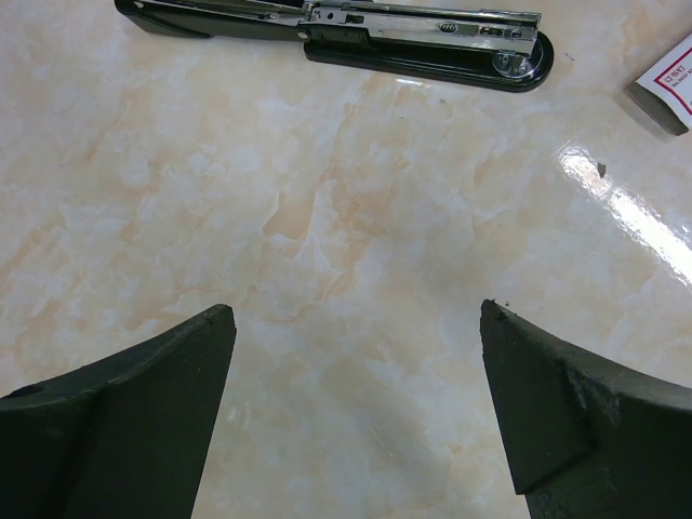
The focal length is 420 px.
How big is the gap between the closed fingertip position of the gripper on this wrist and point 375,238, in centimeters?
12.0

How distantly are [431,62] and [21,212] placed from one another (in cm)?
32.5

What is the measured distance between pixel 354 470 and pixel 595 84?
0.883ft

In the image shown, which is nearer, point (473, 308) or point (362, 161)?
point (473, 308)

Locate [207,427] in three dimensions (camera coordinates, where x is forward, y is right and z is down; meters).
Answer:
(0.124, -0.043, 0.049)

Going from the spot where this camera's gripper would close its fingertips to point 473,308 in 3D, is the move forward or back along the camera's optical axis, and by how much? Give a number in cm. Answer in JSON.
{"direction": "forward", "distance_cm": 9.9}

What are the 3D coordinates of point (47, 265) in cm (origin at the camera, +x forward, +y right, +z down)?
(31.7, -23.1, 0.4)

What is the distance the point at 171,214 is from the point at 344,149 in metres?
0.130

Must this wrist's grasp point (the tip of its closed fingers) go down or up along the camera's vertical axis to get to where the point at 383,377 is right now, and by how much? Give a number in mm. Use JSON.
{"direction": "down", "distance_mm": 52}

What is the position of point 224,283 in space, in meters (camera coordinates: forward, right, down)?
(0.284, -0.085, 0.016)

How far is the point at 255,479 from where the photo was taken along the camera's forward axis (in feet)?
0.885

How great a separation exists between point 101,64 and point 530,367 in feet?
1.192

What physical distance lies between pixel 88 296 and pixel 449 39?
299 millimetres

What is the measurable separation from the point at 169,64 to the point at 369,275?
213mm

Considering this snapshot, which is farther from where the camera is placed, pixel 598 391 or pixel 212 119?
pixel 212 119

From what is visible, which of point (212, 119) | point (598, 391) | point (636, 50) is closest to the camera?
point (598, 391)

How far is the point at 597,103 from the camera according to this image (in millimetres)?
241

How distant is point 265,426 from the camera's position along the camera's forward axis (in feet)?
0.888

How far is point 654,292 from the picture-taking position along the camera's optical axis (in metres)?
0.228

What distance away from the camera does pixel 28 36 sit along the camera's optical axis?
0.335m

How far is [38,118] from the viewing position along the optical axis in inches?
12.91

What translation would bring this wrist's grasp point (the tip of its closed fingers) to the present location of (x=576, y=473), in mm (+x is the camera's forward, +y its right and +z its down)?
(-68, 43, 22)

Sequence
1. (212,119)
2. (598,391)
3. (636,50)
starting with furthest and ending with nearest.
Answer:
(212,119), (636,50), (598,391)

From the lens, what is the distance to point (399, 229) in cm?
26.0

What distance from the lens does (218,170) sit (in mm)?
290

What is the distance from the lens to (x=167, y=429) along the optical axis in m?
0.099

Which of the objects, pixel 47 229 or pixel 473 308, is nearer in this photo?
pixel 473 308
